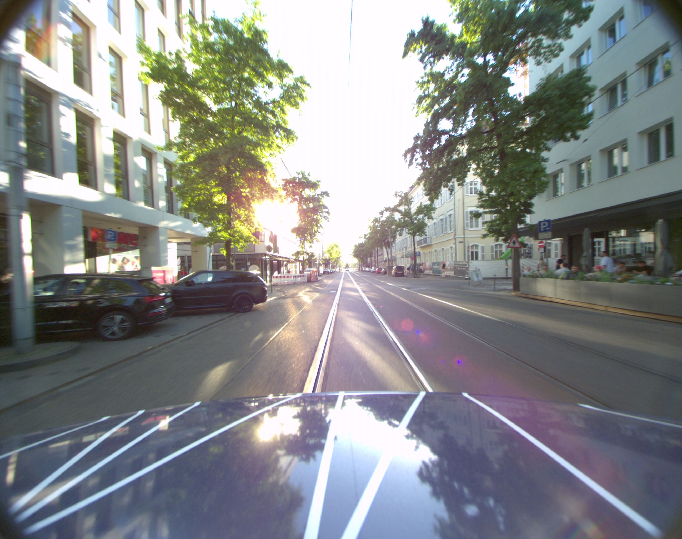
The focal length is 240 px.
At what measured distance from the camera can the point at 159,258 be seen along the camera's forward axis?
11774 millimetres

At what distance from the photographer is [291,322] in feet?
25.2

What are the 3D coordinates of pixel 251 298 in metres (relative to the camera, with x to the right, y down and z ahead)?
(-3.73, 1.08, 9.80)

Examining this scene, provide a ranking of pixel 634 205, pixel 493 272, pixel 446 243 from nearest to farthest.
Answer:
1. pixel 634 205
2. pixel 493 272
3. pixel 446 243

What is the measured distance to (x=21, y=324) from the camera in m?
4.61

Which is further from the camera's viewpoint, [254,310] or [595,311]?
[254,310]

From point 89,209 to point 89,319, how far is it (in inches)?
214

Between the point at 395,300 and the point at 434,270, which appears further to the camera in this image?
the point at 434,270

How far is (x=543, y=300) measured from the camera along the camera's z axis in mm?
9897

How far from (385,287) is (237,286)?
41.6 feet

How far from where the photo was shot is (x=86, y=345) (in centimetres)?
598

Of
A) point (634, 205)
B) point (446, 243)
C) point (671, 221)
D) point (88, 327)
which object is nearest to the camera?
point (88, 327)

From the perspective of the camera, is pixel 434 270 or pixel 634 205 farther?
pixel 434 270

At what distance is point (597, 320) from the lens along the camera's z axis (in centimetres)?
709

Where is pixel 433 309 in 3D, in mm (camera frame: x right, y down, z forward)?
(3481, 1436, 9166)

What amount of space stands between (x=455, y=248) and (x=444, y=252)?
4.06 metres

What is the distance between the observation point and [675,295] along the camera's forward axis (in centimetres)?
586

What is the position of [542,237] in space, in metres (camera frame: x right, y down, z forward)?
(10.07, -1.72, 12.02)

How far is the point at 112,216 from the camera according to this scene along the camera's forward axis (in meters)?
9.50

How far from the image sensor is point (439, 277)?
1160 inches

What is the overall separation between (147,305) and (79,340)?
2.08 m

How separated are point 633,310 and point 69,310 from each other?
1459 centimetres

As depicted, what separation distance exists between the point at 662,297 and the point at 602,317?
1.58 meters
